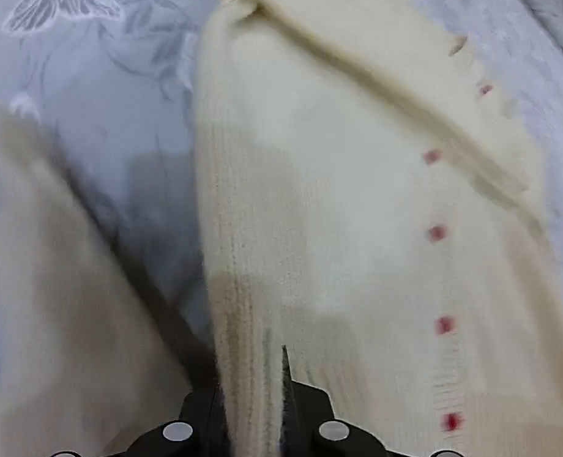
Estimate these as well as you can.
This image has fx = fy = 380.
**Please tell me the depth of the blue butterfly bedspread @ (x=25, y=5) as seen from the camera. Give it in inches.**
7.9 in.

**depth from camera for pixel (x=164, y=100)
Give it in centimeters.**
24.1 cm.

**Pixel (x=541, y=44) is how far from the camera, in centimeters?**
84.0 cm.

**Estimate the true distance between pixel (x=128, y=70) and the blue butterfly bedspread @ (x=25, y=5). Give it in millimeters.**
111 mm.

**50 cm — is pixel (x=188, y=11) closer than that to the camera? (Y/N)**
Y.

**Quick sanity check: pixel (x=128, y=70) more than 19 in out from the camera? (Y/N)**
N.

